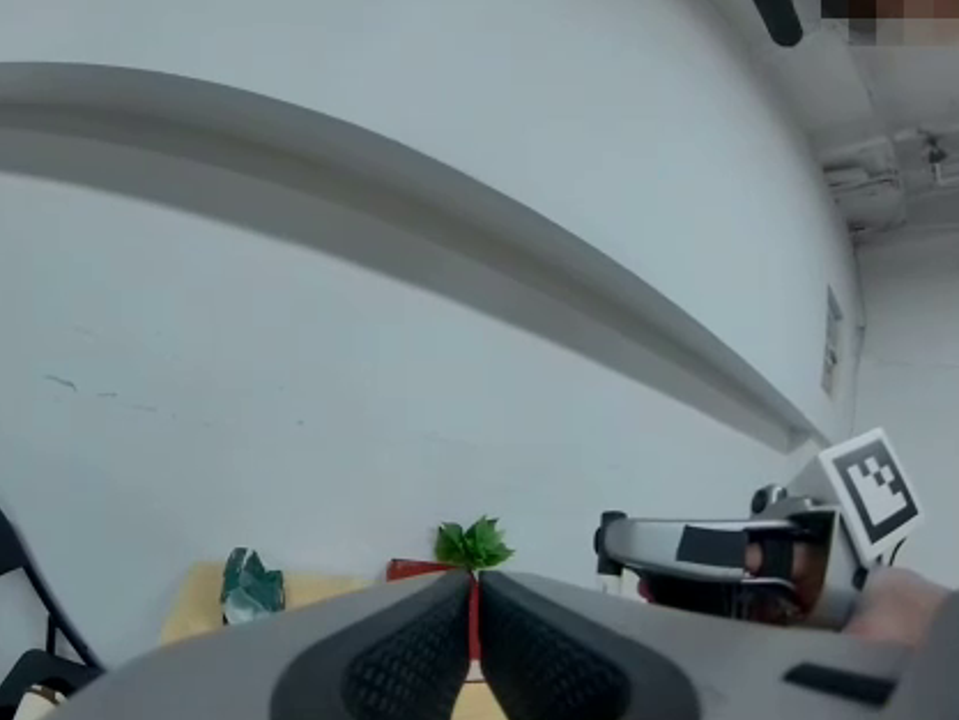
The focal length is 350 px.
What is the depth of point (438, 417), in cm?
69.2
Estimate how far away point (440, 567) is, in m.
0.689
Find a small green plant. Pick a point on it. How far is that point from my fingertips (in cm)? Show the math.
Where the fingertips would meet: pixel (496, 558), depth ≈ 11.0 cm
Small green plant: pixel (477, 546), depth ≈ 71.9 cm
Ahead = object depth - fingertip depth = 71.9 - 11.0 = 60.9 cm
Right of the fingertips ≈ 0.2 cm
Down from the fingertips ≈ 26.8 cm
Total distance = √(ahead² + right² + down²) = √(60.9² + 0.2² + 26.8²) = 66.5 cm
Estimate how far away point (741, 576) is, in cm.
14.3
